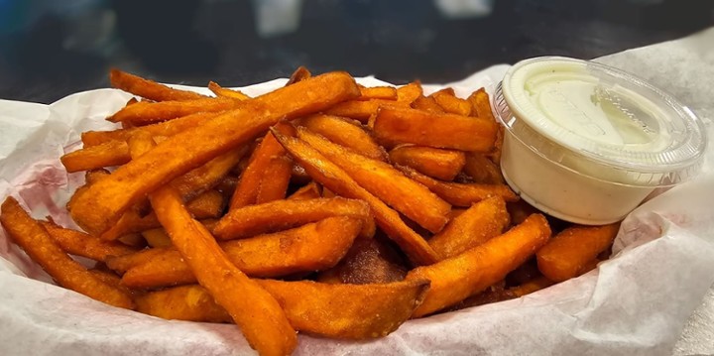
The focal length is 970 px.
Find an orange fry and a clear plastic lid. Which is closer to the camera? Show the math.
Orange fry: pixel (203, 146), depth ≈ 31.5 cm
Clear plastic lid: pixel (601, 122), depth ≈ 34.8 cm
Compare the depths: 31.5 < 34.8
Closer to the camera: orange fry
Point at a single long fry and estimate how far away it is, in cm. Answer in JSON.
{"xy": [305, 305], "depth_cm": 28.9}
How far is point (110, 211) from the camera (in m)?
0.305
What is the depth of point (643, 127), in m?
0.351
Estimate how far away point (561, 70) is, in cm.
37.8
